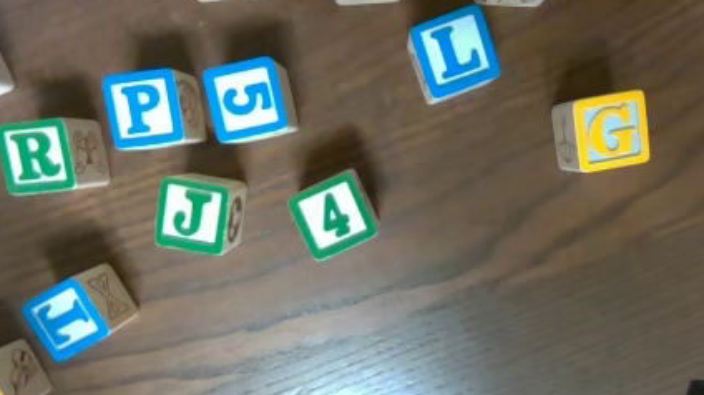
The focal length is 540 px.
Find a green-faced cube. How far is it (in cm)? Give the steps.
Position in the image: (52, 150)
Edges: (49, 120), (58, 191)
Size in pixels = √((58 - 49)² + (191 - 120)²) = 72 px
Real size ≈ 2.9 cm
Distance from the camera = focal length × real size / size in pixels = 540 × 2.9 / 72 = 21.8 cm
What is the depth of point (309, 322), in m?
0.270
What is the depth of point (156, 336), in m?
0.271
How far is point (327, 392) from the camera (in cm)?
27.6
